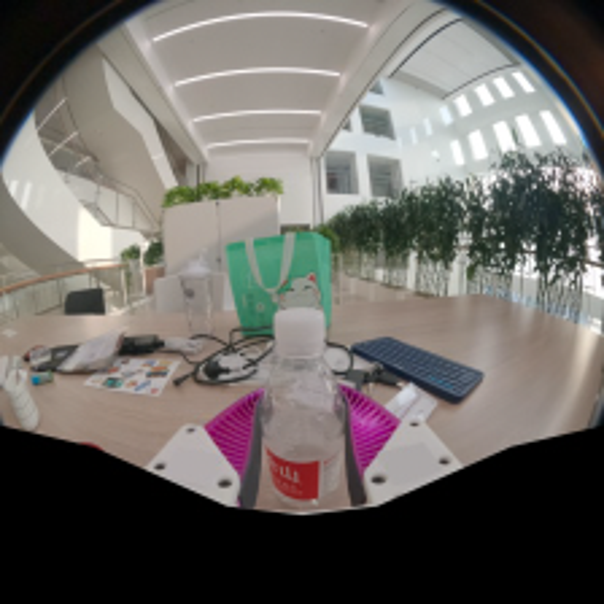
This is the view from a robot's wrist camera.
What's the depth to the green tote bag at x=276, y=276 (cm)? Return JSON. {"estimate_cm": 56.3}
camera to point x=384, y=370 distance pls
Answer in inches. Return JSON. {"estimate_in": 15.5}
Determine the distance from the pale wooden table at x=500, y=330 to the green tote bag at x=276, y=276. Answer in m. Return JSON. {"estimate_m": 0.697}
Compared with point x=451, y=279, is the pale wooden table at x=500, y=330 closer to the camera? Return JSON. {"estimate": true}
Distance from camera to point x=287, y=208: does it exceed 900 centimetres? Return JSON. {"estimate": false}
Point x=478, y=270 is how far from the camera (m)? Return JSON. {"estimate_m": 1.952}
